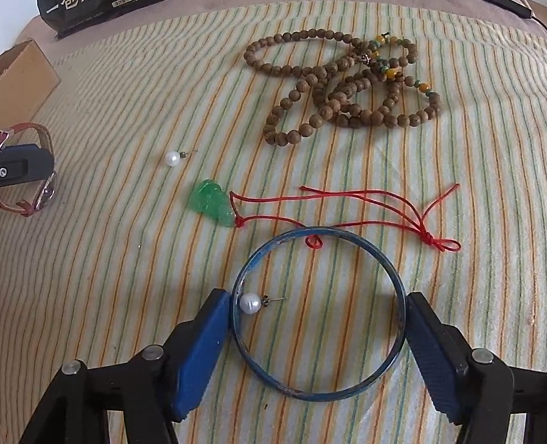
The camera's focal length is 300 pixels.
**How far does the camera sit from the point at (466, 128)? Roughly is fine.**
about 14 centimeters

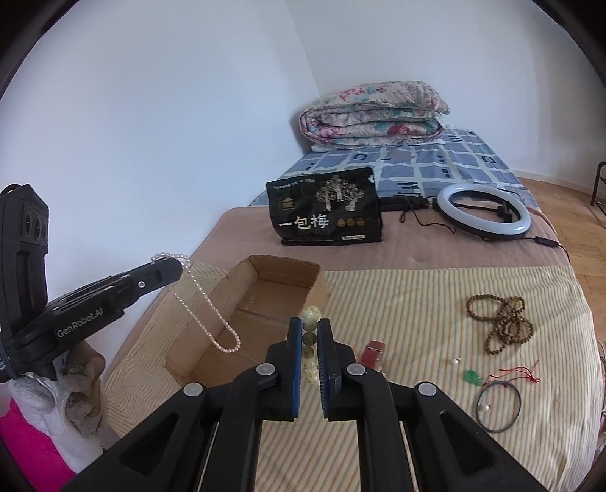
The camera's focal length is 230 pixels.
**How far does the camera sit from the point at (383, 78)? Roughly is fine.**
about 106 centimeters

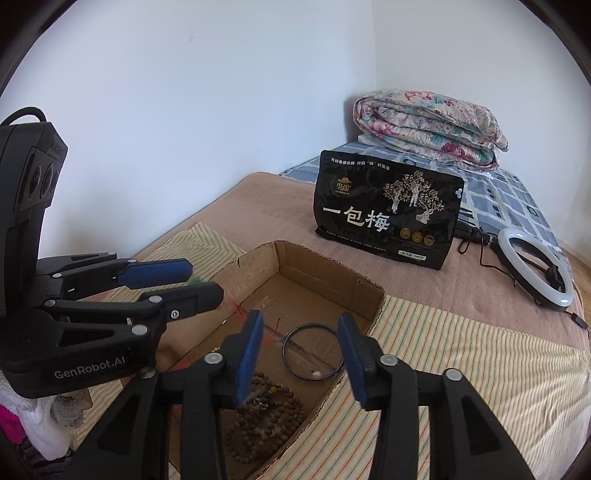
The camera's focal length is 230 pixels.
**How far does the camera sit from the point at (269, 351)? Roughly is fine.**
about 24 centimeters

